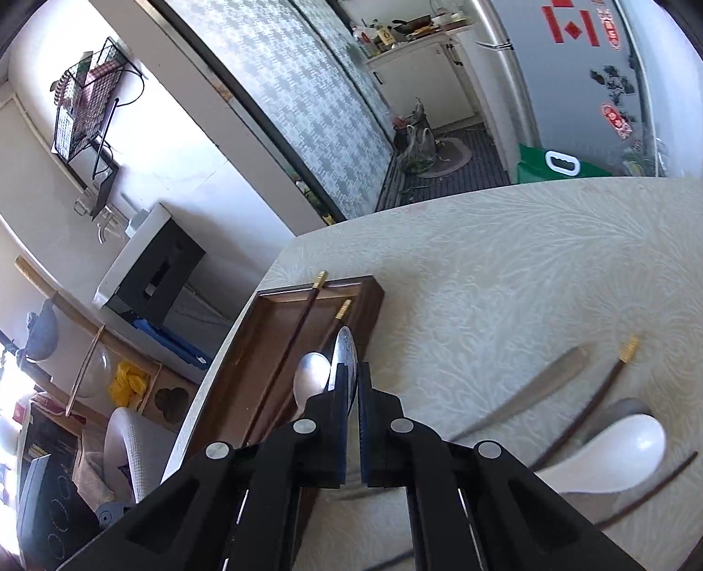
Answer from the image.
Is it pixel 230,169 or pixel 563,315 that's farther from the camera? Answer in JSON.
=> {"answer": "pixel 230,169"}
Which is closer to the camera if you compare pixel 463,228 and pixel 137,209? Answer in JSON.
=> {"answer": "pixel 463,228"}
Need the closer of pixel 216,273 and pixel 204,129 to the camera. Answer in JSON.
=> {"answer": "pixel 204,129"}
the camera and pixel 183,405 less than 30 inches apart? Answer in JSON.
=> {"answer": false}
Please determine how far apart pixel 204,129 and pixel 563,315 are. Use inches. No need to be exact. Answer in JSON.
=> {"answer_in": 29}
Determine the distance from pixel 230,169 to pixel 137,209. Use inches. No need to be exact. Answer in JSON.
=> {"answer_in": 22}
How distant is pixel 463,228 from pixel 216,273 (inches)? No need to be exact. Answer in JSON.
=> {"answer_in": 39}
